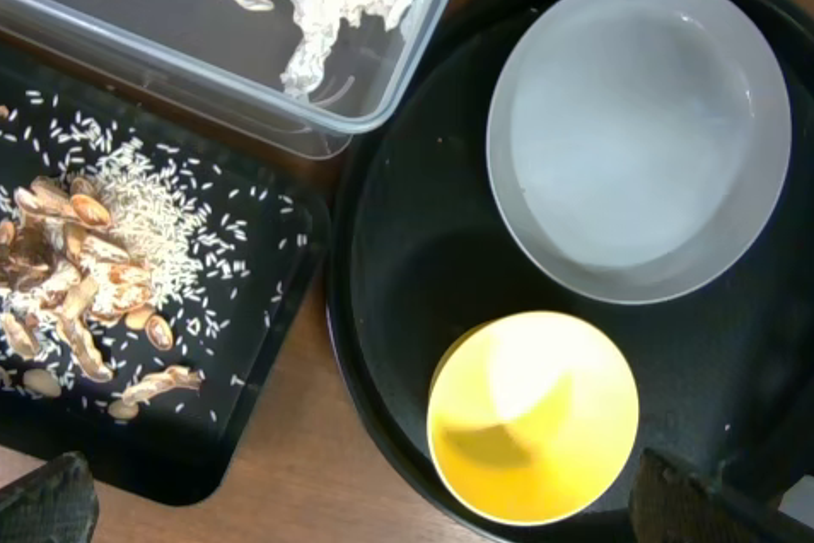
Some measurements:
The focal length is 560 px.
Query: From the wrist camera view, is the shallow black tray at column 159, row 455 on the gripper's left side? Return a boolean.
Result: True
Query: Please estimate how far the shallow black tray at column 159, row 455 lies ahead of the gripper tips along its pointing axis.
Result: Roughly 176 mm
